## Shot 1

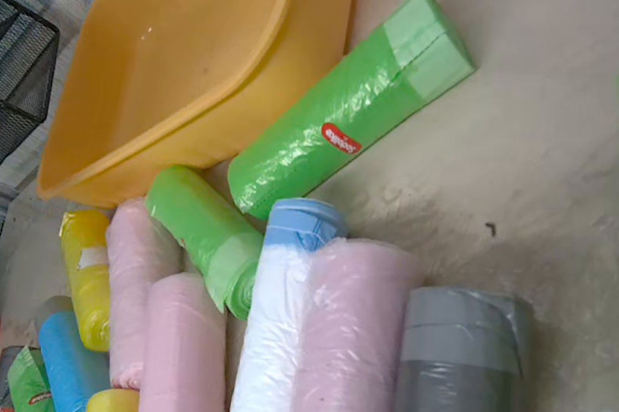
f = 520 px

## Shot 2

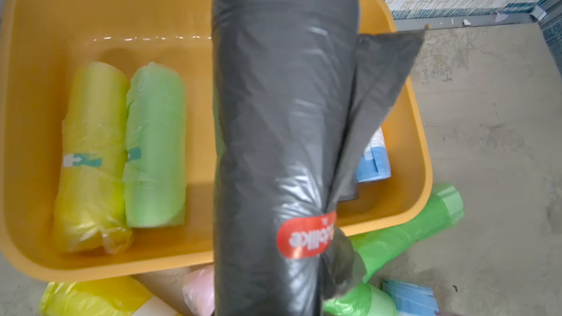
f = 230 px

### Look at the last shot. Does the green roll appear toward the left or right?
Left

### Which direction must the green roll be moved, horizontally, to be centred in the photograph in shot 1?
Left

